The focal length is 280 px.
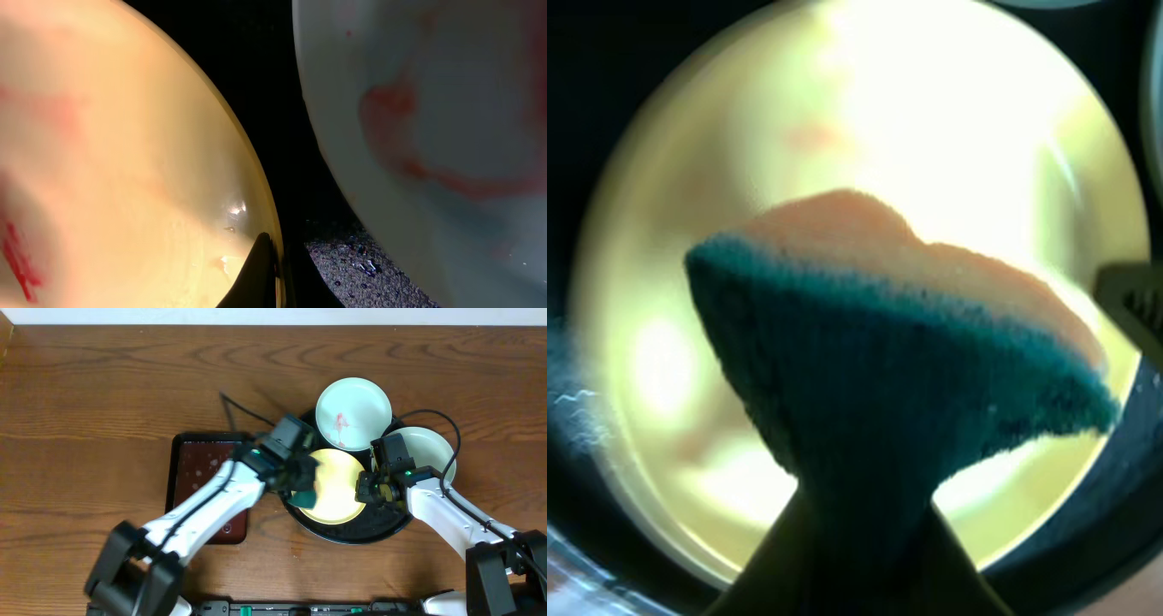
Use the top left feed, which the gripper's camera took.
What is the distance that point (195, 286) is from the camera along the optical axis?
0.368 ft

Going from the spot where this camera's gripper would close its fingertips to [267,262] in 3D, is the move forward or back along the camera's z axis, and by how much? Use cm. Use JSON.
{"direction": "back", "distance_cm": 2.2}

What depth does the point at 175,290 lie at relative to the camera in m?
0.114

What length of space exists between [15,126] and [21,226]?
0.150 ft

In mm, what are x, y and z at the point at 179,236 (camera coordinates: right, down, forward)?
(-36, 33, 108)

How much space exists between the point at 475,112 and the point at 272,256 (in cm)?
7.3

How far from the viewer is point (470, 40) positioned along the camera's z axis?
77 millimetres

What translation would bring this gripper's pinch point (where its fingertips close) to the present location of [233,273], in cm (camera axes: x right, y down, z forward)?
(-1.4, 1.2, 1.3)

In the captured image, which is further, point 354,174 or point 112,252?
point 112,252

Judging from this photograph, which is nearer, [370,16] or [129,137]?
[370,16]

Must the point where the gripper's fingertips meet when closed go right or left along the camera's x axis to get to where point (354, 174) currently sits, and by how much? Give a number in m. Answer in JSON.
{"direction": "right", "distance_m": 0.027}

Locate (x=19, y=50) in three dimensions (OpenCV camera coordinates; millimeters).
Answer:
(-96, -39, 105)

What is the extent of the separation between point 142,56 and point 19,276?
0.404ft

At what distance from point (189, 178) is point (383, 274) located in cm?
8.0

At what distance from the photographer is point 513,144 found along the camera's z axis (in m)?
0.081

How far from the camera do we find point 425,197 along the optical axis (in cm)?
8.8

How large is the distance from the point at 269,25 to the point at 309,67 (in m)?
0.021

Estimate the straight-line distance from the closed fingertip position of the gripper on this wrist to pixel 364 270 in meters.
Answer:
0.037

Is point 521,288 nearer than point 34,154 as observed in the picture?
Yes

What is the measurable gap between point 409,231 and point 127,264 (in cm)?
11.2

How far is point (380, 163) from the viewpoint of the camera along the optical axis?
86 mm

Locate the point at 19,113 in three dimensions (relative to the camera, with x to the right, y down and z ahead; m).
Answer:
(-0.102, -0.016, 0.112)

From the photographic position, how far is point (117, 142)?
10.6cm

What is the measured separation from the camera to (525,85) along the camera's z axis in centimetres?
7.7

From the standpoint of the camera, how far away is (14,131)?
0.114m
